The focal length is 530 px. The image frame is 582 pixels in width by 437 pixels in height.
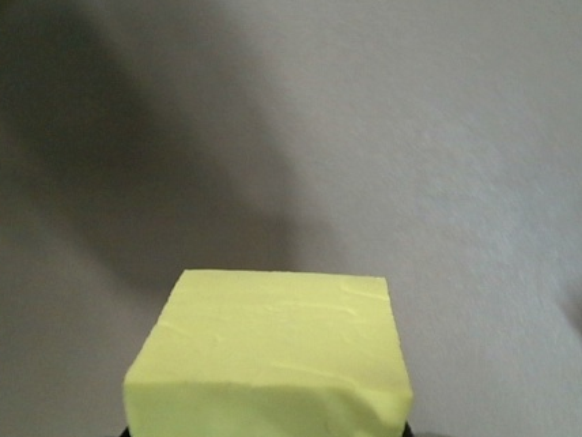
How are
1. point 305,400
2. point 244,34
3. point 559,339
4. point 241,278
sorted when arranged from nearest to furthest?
1. point 305,400
2. point 241,278
3. point 244,34
4. point 559,339

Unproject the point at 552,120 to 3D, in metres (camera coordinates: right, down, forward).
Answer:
(0.109, -0.041, 0.214)

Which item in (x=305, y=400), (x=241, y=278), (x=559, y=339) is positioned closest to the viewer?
(x=305, y=400)

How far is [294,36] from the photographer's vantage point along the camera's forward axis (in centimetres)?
21.1

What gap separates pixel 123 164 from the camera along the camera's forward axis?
8.93 inches

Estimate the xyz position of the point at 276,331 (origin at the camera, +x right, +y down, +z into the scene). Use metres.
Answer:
(-0.003, 0.027, 0.127)

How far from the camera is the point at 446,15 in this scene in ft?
0.68

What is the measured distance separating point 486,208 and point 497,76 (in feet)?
0.18

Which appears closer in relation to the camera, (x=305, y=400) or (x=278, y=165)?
(x=305, y=400)

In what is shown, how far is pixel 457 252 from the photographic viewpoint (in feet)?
0.75

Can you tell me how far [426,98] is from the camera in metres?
0.21

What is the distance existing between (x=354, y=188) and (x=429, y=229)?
0.04 metres

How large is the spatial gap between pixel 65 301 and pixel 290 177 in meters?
0.12

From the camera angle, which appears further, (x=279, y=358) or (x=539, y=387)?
(x=539, y=387)

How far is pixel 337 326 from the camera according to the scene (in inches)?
5.14

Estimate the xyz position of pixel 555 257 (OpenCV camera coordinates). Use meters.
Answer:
(0.117, 0.017, 0.228)

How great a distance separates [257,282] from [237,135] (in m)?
0.09

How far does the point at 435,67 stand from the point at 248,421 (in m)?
0.16

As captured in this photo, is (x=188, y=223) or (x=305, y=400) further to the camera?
(x=188, y=223)

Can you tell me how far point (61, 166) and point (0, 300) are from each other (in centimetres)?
7.0

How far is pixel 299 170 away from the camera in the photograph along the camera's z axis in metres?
0.22

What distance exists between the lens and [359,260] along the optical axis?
23.2 centimetres

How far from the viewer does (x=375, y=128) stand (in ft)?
0.72
